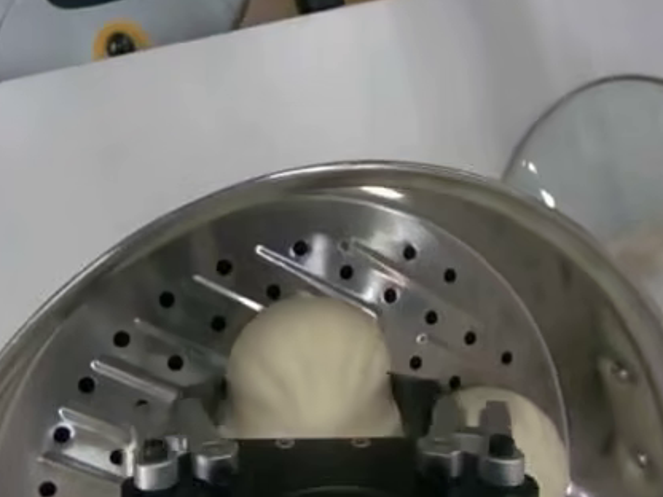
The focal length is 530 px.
The camera sees the perforated tray located at 171,341 at a depth of 21.8 cm.
Of the two, the spot at 598,491 and the spot at 94,459, the farther is the spot at 598,491.
When the spot at 435,34 and the spot at 144,289 are compared by distance to the camera, the closer is the spot at 144,289.
